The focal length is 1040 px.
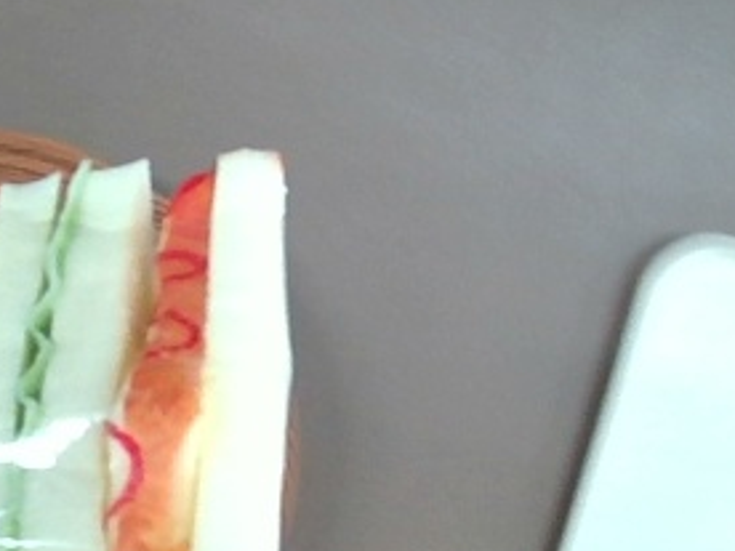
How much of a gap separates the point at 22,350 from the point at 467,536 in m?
0.432

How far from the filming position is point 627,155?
52.7 centimetres

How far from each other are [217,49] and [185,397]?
385 millimetres

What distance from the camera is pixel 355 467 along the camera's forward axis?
53.0cm

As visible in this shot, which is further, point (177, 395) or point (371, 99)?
point (371, 99)

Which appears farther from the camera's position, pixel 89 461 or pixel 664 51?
pixel 664 51

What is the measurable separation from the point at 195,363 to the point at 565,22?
1.361 ft

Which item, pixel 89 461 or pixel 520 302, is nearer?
pixel 89 461

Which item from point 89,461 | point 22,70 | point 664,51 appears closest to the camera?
point 89,461

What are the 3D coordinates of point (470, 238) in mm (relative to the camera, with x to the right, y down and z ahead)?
(49, -17, 523)

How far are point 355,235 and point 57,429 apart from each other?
38.9 cm

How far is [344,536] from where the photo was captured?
1.750 ft

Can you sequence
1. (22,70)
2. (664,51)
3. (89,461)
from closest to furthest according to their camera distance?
(89,461), (22,70), (664,51)

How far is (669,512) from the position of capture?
0.550 metres

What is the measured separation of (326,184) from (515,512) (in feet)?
0.642

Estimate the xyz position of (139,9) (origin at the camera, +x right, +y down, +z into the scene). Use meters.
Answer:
(-0.108, -0.125, 0.490)

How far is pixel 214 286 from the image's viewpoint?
0.495ft

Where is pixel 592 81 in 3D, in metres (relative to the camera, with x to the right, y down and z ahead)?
(0.104, -0.090, 0.521)

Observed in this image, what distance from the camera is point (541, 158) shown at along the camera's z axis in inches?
20.56

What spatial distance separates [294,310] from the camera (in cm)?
51.6

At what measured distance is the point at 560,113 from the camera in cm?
52.1

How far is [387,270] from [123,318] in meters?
0.377

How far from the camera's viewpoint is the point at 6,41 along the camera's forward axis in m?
0.484
